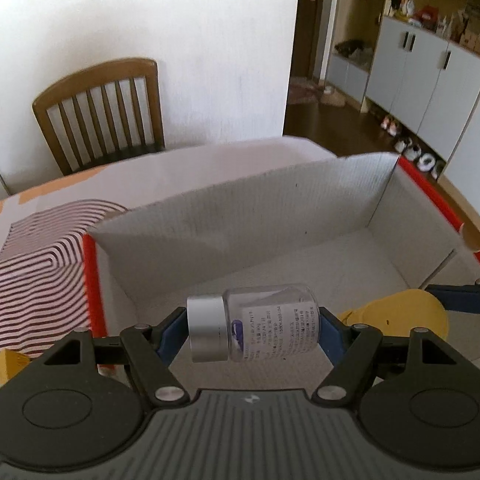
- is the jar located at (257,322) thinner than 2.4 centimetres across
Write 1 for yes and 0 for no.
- 0
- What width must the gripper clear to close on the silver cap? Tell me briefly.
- Looks like 1.8 centimetres.
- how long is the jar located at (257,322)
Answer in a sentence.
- I make the jar located at (257,322) about 6.3 centimetres.
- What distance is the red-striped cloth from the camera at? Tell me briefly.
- About 25.2 centimetres from the camera.
